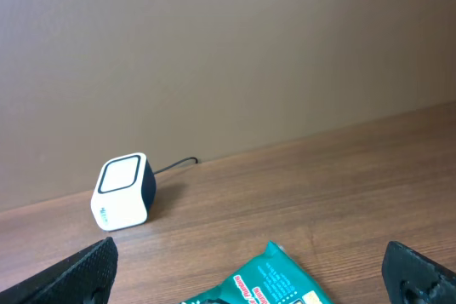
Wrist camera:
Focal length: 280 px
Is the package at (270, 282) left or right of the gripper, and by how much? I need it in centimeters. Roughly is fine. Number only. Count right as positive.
2
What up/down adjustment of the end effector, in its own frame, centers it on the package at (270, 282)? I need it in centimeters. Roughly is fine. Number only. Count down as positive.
16
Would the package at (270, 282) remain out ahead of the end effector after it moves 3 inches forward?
Yes
